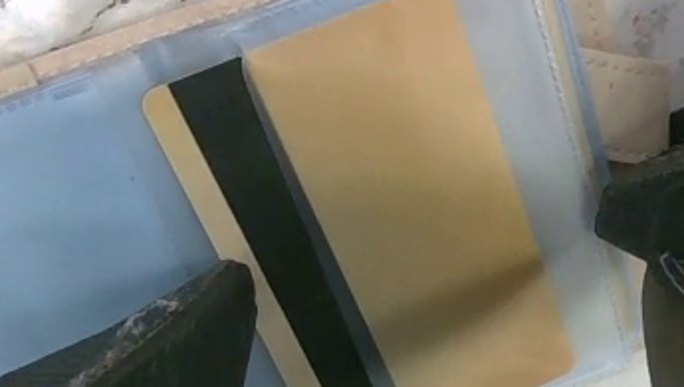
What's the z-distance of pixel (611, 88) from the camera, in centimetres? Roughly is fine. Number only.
17
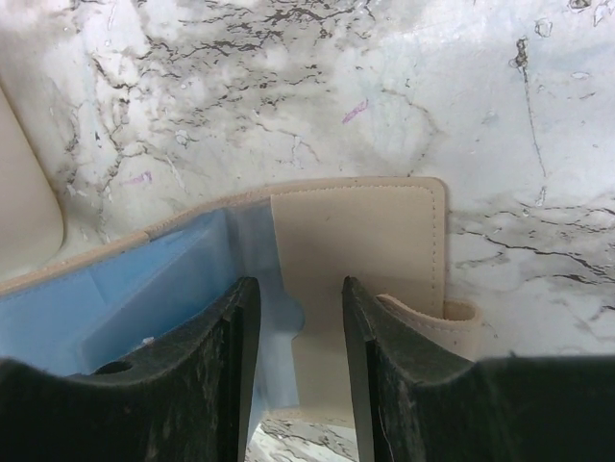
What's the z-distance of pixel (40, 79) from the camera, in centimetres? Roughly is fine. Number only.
22
